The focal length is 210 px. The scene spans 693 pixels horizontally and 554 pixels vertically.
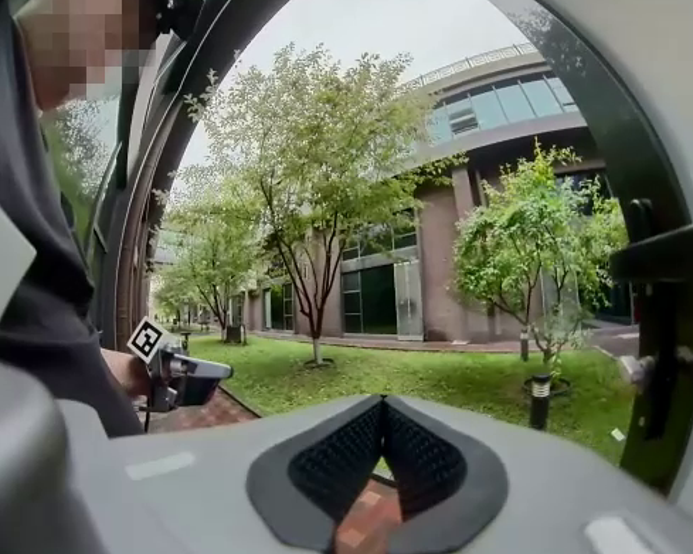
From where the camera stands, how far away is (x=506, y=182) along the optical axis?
246.4 cm

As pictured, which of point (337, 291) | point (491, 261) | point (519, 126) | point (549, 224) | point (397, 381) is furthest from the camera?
point (337, 291)

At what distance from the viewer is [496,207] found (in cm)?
241.5

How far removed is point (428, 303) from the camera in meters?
6.16

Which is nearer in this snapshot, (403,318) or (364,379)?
(364,379)

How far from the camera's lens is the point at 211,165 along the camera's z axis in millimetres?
3668

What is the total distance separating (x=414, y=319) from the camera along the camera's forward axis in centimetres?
642.9

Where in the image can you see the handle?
(669, 252)

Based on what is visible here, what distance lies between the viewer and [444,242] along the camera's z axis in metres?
6.04

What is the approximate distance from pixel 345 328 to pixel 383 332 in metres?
1.84

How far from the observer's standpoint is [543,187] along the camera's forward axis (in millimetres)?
1674

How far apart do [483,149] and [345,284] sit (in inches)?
265.46

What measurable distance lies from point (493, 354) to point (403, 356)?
1960 millimetres

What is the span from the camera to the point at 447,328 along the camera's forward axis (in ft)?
18.48

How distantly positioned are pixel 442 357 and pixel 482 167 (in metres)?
5.68

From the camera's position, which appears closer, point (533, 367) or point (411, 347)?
point (533, 367)

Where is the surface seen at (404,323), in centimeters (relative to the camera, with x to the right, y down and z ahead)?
(186.5, 151.9, 665.8)

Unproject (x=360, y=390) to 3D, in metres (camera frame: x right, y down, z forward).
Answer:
(0.156, 1.537, 2.685)
